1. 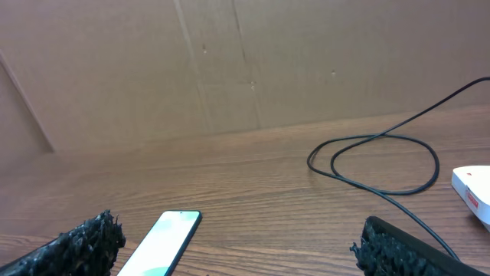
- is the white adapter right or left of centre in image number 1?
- Right
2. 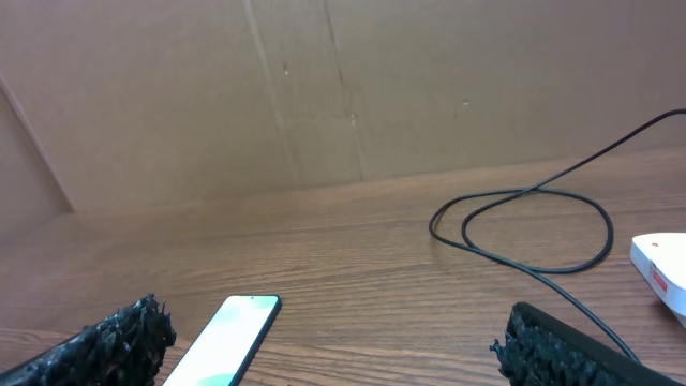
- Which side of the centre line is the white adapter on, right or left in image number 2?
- Right
